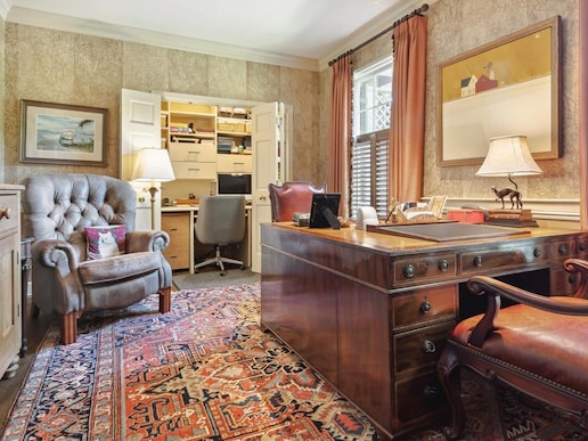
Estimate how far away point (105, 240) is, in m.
2.762
